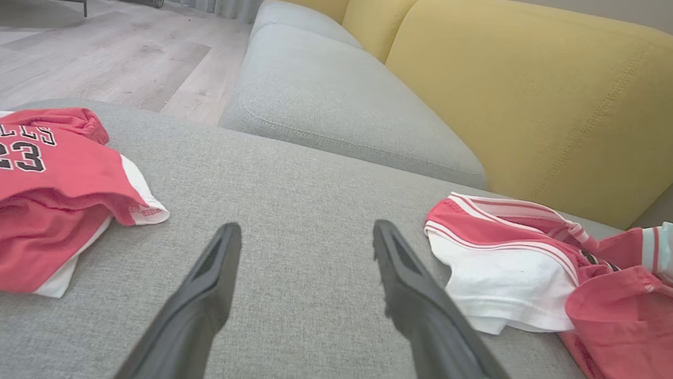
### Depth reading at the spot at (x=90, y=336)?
15.7cm

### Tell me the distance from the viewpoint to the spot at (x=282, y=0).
261.5cm

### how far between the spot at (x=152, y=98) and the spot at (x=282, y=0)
178.2cm

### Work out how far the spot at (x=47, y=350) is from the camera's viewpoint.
14.4cm

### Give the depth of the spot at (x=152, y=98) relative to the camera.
125.8cm

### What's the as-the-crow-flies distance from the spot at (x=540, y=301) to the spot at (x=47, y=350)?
32.7cm

